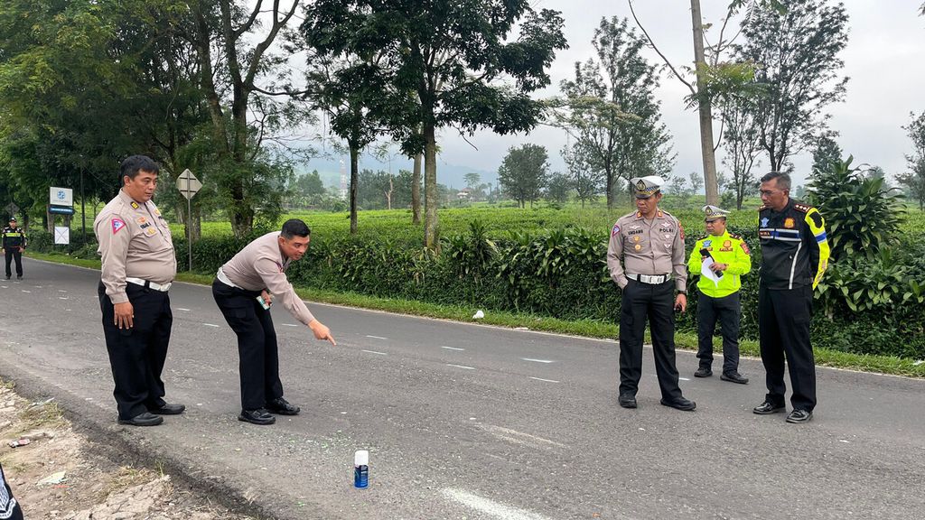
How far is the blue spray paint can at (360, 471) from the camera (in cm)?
365.4
